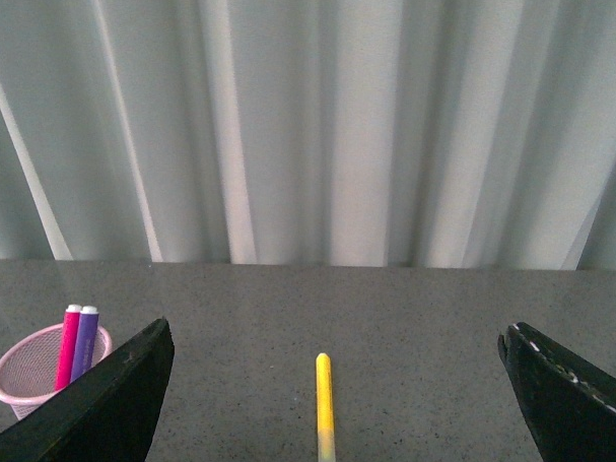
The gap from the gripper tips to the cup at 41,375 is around 37.4 centimetres.
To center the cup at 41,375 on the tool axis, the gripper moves 24.4 centimetres to the left and 21.9 centimetres down.
